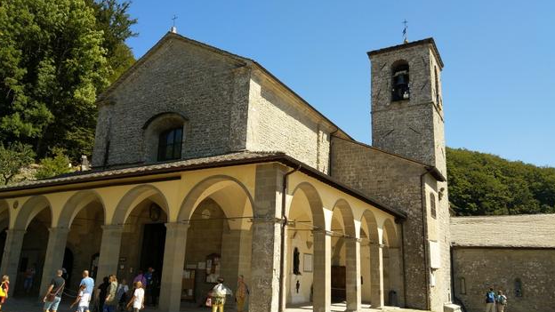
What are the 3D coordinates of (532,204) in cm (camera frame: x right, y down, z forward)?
(2817, 541, 4659)

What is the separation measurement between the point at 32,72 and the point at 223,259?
2013 centimetres

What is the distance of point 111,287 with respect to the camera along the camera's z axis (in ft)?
30.1

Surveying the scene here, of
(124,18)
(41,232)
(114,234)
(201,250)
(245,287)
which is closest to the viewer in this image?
(245,287)

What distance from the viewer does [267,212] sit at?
9.07m

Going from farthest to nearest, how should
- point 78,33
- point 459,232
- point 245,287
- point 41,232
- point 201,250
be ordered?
1. point 78,33
2. point 459,232
3. point 41,232
4. point 201,250
5. point 245,287

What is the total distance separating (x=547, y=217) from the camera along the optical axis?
21715 mm

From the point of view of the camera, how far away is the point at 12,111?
2415 centimetres

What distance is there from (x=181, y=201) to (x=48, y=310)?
3577 mm

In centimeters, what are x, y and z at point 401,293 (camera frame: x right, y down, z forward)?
(464, 516, 1579)

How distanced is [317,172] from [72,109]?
2175cm

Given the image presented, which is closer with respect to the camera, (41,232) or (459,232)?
(41,232)

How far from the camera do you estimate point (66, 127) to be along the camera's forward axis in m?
26.8

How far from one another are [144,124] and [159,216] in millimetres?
3651

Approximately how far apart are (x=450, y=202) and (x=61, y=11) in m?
39.1

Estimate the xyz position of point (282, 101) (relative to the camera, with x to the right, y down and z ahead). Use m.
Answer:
(0.18, -1.99, 15.55)

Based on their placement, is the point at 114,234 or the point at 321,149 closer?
the point at 114,234

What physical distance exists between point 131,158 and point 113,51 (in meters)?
18.4

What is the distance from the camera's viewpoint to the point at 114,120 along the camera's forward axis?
16.8m

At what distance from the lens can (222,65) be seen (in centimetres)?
1446

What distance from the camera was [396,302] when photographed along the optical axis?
612 inches

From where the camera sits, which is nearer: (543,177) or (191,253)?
(191,253)

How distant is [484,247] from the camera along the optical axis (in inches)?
738
